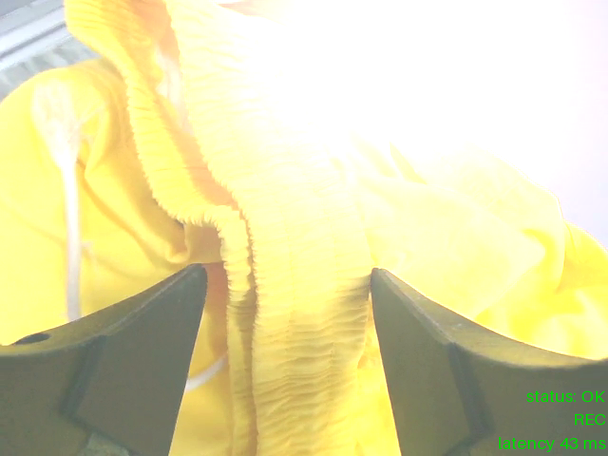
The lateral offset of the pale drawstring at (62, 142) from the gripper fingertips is 10.0 centimeters to the left.
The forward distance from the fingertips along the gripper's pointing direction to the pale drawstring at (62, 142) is 4.9 centimeters.
